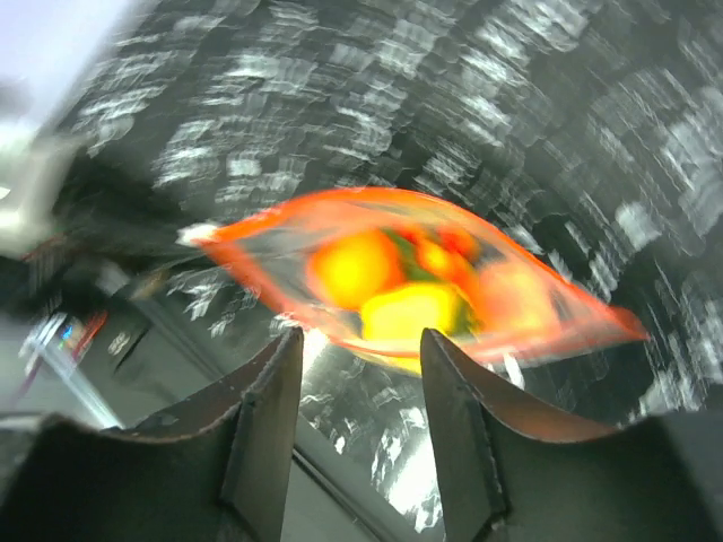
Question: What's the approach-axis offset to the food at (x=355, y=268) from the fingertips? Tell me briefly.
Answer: Something like 16 cm.

